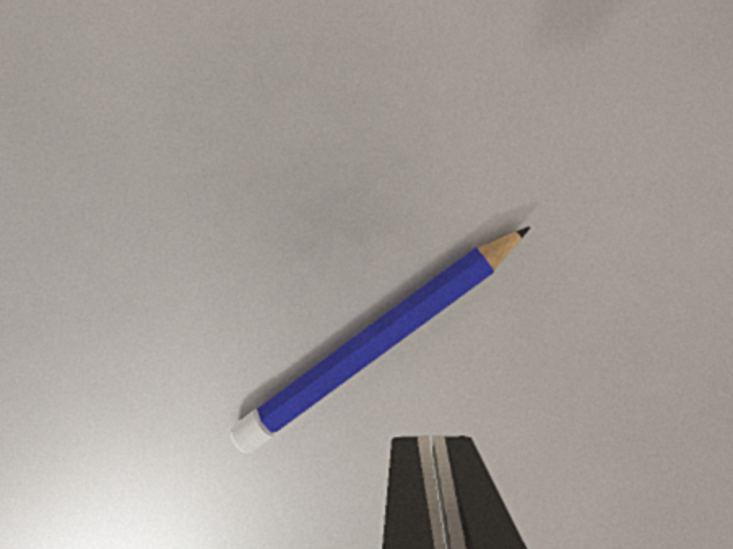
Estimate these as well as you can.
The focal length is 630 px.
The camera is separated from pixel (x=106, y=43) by 0.146 meters.
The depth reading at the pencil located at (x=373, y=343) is 0.158 meters.
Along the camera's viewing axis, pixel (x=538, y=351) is 0.170 meters out.
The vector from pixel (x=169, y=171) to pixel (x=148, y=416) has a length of 0.065 meters.
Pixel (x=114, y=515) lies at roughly 0.172 meters from the camera.
